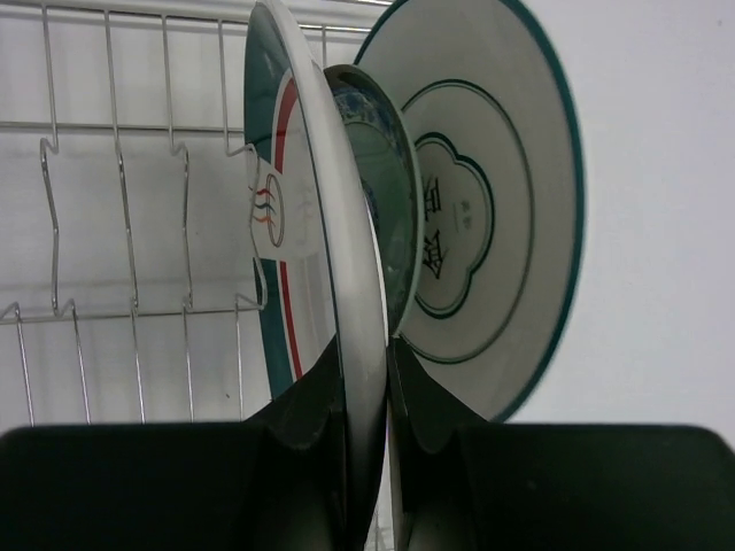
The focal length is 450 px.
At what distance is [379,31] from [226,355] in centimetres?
22.1

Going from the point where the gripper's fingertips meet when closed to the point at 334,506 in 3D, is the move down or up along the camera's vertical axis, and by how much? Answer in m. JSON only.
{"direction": "down", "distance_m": 0.017}

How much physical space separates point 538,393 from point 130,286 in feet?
1.040

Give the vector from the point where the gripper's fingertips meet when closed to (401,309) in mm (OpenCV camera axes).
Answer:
(13, -10, 35)

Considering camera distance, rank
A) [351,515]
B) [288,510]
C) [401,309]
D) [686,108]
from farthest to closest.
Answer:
[686,108] → [401,309] → [351,515] → [288,510]

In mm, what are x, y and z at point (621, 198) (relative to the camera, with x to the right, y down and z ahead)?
(201, -68, 366)

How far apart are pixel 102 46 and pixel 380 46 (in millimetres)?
174

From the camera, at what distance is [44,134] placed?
10.55 inches

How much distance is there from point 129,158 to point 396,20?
7.24 inches

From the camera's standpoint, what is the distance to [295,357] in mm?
219

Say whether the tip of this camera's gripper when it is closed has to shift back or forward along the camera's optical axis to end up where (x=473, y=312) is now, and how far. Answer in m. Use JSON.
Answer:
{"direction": "forward", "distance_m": 0.045}

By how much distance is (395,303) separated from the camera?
0.187 m

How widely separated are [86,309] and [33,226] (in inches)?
2.29

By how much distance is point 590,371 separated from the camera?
382 mm

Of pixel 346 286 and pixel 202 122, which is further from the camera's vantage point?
pixel 202 122

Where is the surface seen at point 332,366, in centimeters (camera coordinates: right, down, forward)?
(-1.1, 2.1, 11.0)

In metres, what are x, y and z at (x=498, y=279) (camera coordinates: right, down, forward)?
(0.049, -0.001, 0.178)

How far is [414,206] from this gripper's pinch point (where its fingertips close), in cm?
6.1

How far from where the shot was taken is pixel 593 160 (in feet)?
1.165

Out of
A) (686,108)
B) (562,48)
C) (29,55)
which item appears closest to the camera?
(29,55)

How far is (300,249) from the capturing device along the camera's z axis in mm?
195

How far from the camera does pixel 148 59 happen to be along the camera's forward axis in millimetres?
274

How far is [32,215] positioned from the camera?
10.69 inches

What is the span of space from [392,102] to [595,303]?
27.5 cm

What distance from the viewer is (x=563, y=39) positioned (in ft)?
1.099

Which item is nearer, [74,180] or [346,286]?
[346,286]
